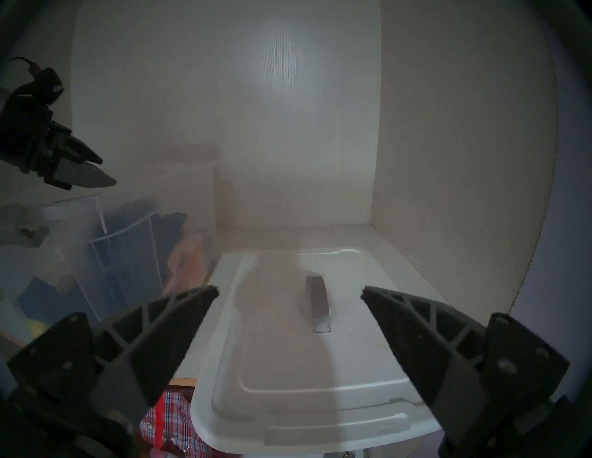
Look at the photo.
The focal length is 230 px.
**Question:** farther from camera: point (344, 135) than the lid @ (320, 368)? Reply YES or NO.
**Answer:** YES

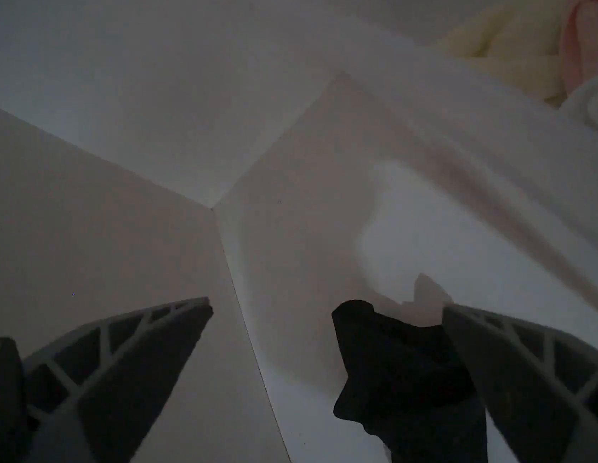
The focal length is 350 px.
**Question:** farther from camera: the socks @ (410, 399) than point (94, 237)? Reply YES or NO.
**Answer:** NO

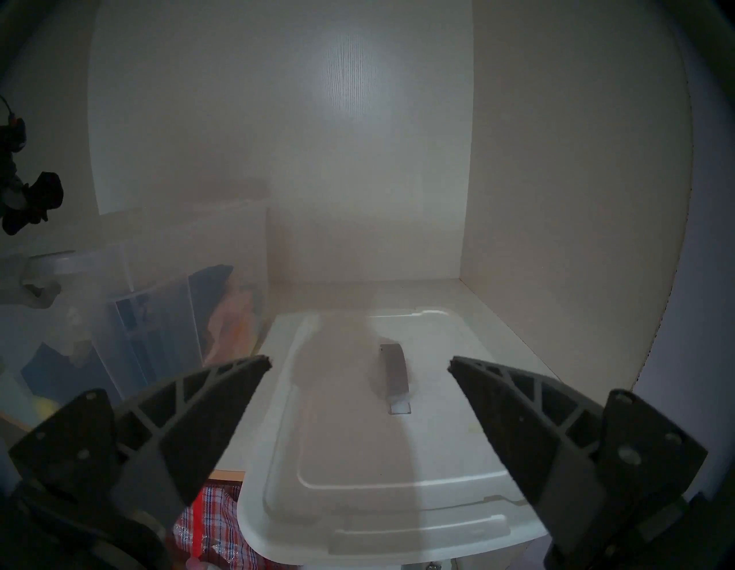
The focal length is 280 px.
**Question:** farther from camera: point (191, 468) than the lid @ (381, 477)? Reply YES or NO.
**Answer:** NO

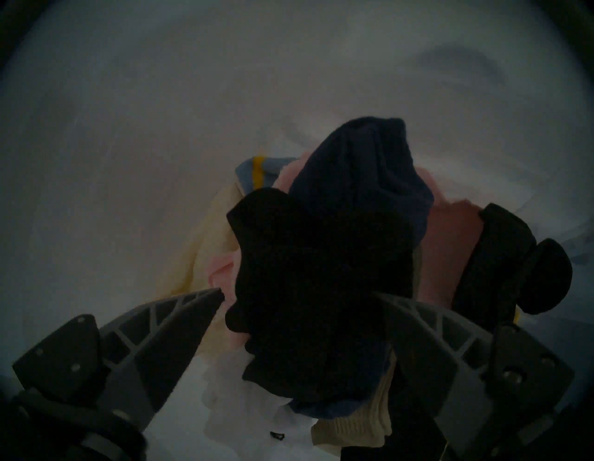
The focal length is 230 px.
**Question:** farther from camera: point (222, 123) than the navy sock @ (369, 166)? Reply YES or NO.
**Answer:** YES

